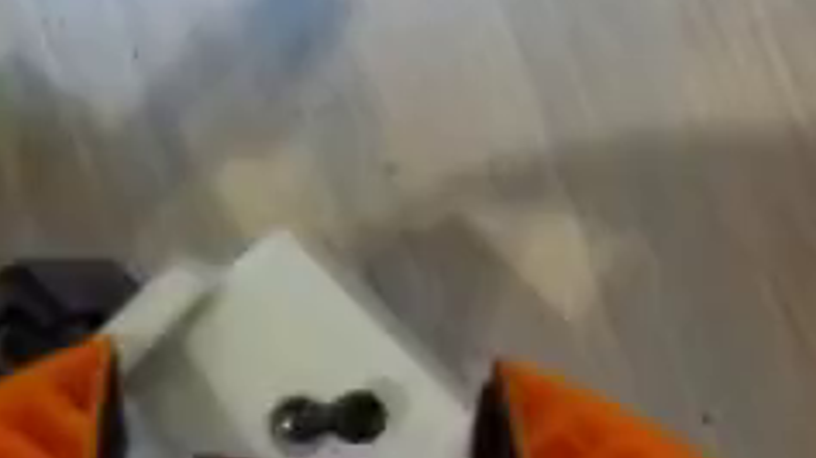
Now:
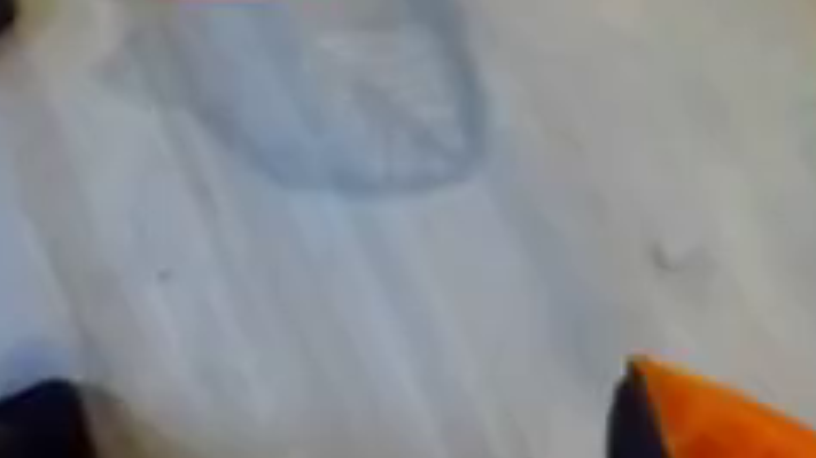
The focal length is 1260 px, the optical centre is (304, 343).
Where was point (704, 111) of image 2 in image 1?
out of view
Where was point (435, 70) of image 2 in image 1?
out of view
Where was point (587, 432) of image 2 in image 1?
out of view
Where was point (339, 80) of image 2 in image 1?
out of view
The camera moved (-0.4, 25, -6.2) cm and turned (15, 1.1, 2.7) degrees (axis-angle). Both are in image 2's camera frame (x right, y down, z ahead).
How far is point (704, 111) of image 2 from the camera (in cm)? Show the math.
Same point in image 1: out of view, so can't triangulate
Depth: about 40.3 cm
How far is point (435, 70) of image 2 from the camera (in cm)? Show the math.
Same point in image 1: out of view, so can't triangulate
Depth: about 42.5 cm
